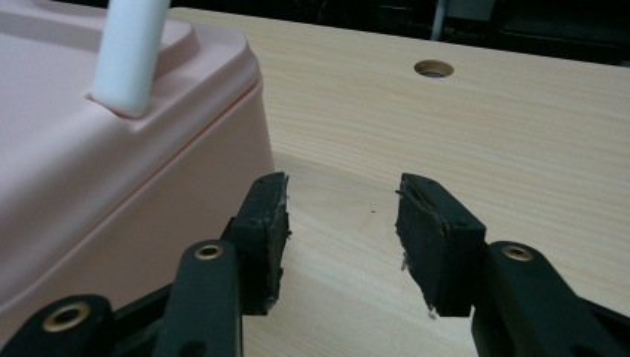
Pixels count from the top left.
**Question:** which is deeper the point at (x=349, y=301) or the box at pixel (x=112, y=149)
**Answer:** the point at (x=349, y=301)

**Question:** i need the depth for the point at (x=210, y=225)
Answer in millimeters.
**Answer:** about 157 mm

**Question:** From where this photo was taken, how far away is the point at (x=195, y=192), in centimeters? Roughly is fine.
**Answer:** about 14 cm

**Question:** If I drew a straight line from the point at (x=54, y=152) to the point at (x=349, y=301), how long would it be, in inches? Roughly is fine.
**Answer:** about 7 in

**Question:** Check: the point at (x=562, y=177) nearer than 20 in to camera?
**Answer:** yes

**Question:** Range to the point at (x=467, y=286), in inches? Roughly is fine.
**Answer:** about 3 in

